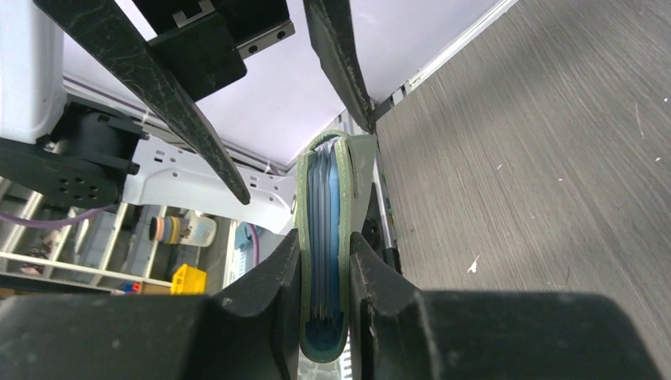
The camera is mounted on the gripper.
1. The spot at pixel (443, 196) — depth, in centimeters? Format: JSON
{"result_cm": 45.2}
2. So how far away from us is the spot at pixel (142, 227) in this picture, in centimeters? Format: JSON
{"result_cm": 365.7}
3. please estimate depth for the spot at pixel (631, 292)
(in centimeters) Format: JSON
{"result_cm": 27.2}
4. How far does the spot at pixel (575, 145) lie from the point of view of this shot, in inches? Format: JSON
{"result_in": 13.5}
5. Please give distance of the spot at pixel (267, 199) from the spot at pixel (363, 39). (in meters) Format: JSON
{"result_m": 0.360}
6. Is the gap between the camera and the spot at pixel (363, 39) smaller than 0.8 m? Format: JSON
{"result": true}
